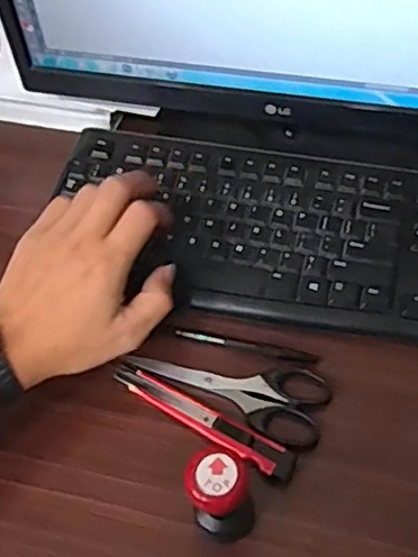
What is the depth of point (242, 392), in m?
0.459
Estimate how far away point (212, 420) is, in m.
0.443
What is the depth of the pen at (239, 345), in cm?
48.4
